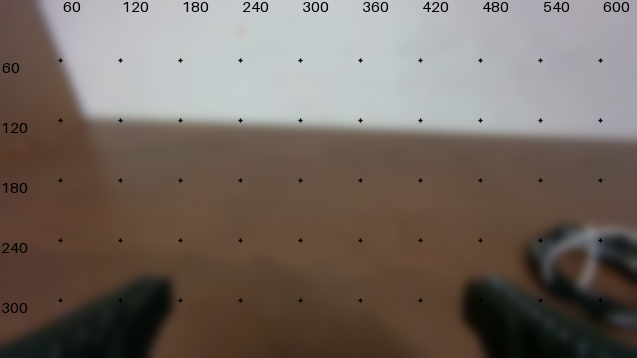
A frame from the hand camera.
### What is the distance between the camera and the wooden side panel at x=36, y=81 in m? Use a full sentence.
In camera coordinates, the wooden side panel at x=36, y=81 has a depth of 0.544 m.

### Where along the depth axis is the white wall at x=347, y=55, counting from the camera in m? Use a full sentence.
The distance from the camera to the white wall at x=347, y=55 is 0.538 m.

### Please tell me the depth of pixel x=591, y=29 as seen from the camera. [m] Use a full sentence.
In camera coordinates, pixel x=591, y=29 has a depth of 0.489 m.

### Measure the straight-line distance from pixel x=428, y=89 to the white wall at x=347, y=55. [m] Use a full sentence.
In the real scene, pixel x=428, y=89 and the white wall at x=347, y=55 are separated by 0.151 m, point to point.

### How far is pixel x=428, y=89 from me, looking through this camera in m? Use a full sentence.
The distance from the camera to pixel x=428, y=89 comes out to 0.556 m.

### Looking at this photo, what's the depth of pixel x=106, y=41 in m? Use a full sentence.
Pixel x=106, y=41 appears at a camera distance of 0.560 m.

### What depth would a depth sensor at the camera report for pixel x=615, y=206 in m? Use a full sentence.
Pixel x=615, y=206 sits 0.408 m from the camera.

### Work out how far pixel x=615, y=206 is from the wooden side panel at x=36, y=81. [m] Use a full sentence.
Pixel x=615, y=206 and the wooden side panel at x=36, y=81 are 0.893 m apart.

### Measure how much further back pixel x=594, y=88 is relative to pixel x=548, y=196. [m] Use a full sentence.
The distance from the camera to pixel x=594, y=88 exceeds that to pixel x=548, y=196 by 0.105 m.

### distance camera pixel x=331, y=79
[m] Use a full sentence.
The estimated depth of pixel x=331, y=79 from the camera is 0.560 m.

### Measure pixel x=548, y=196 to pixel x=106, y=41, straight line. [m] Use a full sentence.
Pixel x=106, y=41 lies at a distance from pixel x=548, y=196 of about 0.741 m.

